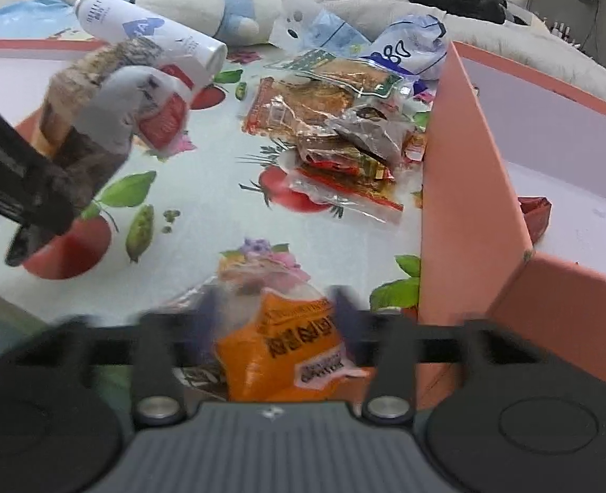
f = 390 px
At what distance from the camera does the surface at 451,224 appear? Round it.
~21 centimeters.
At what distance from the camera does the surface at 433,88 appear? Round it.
~53 centimeters.
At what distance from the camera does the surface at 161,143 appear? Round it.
~19 centimeters.
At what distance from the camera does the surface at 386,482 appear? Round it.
~4 centimeters.
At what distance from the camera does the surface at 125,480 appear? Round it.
~4 centimeters.
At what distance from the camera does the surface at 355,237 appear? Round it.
~29 centimeters.
